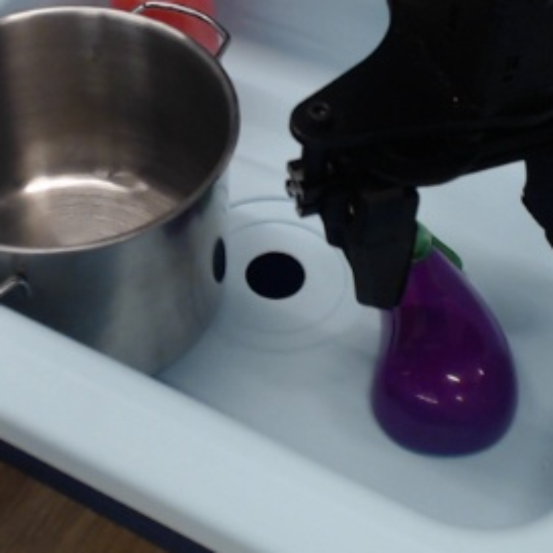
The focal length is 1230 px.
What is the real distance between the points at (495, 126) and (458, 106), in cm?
0.9
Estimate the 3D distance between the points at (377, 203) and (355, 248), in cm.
1.7
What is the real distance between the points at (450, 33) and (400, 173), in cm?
3.4
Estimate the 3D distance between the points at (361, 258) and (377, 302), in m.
0.022
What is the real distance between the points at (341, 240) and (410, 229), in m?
0.039
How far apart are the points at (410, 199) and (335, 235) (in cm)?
4.7
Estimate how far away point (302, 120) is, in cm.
26.5
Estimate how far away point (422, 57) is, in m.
0.277
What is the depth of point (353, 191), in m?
0.275
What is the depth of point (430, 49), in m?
0.278
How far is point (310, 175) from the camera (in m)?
0.275
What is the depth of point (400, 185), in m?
0.272
